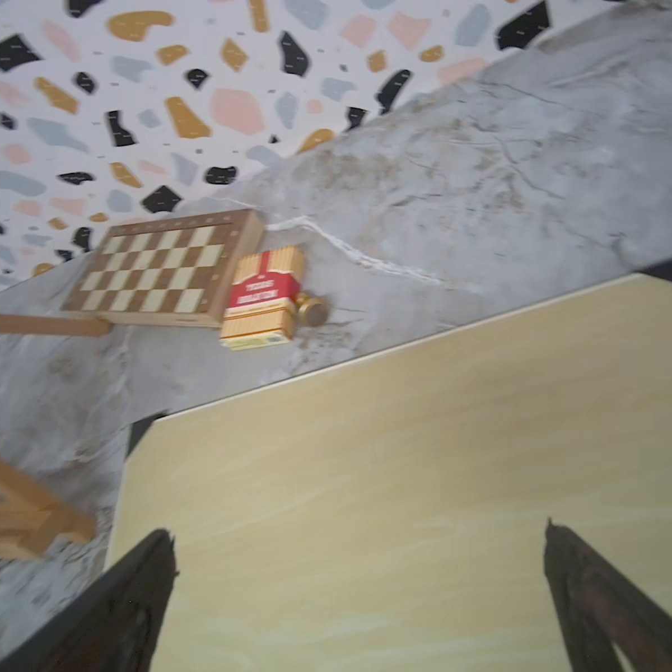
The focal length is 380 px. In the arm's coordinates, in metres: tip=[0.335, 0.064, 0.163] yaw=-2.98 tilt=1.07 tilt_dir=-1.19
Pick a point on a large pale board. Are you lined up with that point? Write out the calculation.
Large pale board: pixel (355, 495)
Spot straight below the gripper: (461, 572)
Error right in the picture ~ -0.064 m
Error up in the picture ~ 0.042 m
Picture right, in the arm's axes = (cos(yaw), sin(yaw)) = (cos(-2.98), sin(-2.98)) = (-0.987, -0.161)
Picture up, in the arm's axes = (-sin(yaw), cos(yaw)) = (0.161, -0.987)
Move = error right * picture right + error up * picture up = -0.064 * (-0.987, -0.161) + 0.042 * (0.161, -0.987) = (0.070, -0.031) m
Goal = tip + move = (0.335, 0.064) + (0.070, -0.031) = (0.405, 0.033) m
Length of the move = sqrt(0.070**2 + (-0.031)**2) = 0.077 m
Lined up (within 0.02 m)? 0.077 >= 0.02, so no
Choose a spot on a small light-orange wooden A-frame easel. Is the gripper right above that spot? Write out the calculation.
Small light-orange wooden A-frame easel: pixel (12, 528)
Spot straight below the gripper: (461, 572)
Error right in the picture ~ -0.325 m
Error up in the picture ~ 0.028 m
Picture right, in the arm's axes = (cos(yaw), sin(yaw)) = (cos(-2.98), sin(-2.98)) = (-0.987, -0.161)
Picture up, in the arm's axes = (-sin(yaw), cos(yaw)) = (0.161, -0.987)
Move = error right * picture right + error up * picture up = -0.325 * (-0.987, -0.161) + 0.028 * (0.161, -0.987) = (0.325, 0.025) m
Goal = tip + move = (0.335, 0.064) + (0.325, 0.025) = (0.660, 0.089) m
Length of the move = sqrt(0.325**2 + 0.025**2) = 0.326 m
Lined up (within 0.02 m)? 0.326 >= 0.02, so no
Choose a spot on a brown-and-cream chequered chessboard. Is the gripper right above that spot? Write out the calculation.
Brown-and-cream chequered chessboard: pixel (157, 276)
Spot straight below the gripper: (461, 572)
Error right in the picture ~ -0.280 m
Error up in the picture ~ 0.256 m
Picture right, in the arm's axes = (cos(yaw), sin(yaw)) = (cos(-2.98), sin(-2.98)) = (-0.987, -0.161)
Picture up, in the arm's axes = (-sin(yaw), cos(yaw)) = (0.161, -0.987)
Move = error right * picture right + error up * picture up = -0.280 * (-0.987, -0.161) + 0.256 * (0.161, -0.987) = (0.318, -0.208) m
Goal = tip + move = (0.335, 0.064) + (0.318, -0.208) = (0.653, -0.144) m
Length of the move = sqrt(0.318**2 + (-0.208)**2) = 0.380 m
Lined up (within 0.02 m)? 0.380 >= 0.02, so no
